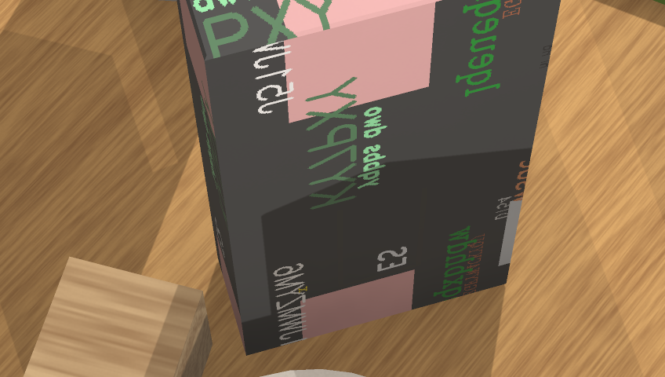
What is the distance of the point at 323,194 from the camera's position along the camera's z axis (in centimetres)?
47.8

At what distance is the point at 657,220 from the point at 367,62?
0.193 meters

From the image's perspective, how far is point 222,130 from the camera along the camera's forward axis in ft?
1.416

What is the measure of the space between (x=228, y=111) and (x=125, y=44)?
200 millimetres

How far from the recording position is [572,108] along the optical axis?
60.3 centimetres

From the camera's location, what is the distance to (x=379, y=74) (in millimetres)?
430

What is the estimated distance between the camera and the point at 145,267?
0.577m

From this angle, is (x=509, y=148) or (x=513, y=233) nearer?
(x=509, y=148)

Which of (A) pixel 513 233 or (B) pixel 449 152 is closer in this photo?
(B) pixel 449 152

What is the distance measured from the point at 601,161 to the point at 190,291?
0.154 metres

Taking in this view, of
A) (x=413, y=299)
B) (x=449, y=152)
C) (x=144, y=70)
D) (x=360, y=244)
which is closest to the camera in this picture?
(x=449, y=152)

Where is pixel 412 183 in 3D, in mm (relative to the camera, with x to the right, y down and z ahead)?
(22, -1, 488)

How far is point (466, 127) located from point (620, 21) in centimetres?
17.0

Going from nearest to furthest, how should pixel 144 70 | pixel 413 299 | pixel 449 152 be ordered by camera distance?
1. pixel 449 152
2. pixel 413 299
3. pixel 144 70

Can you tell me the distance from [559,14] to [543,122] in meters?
0.044

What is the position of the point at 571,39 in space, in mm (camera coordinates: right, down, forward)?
(83, -52, 616)

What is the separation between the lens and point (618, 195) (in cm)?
58.8

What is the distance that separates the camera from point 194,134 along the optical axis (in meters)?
0.600

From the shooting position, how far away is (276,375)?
52.1cm

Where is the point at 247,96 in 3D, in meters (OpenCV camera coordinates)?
(-0.020, -0.022, 0.420)

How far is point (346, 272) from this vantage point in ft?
1.732

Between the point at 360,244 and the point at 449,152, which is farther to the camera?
the point at 360,244
